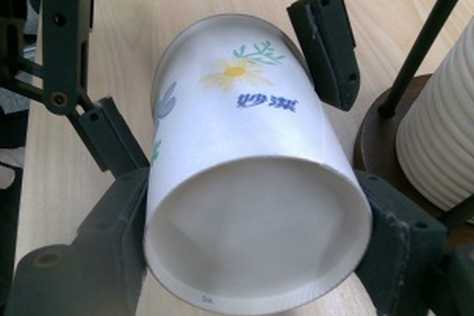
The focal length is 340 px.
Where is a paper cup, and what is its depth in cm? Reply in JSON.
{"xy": [260, 216], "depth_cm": 6.7}
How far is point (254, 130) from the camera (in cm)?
6.3
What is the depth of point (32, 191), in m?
0.183
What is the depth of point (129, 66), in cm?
22.5
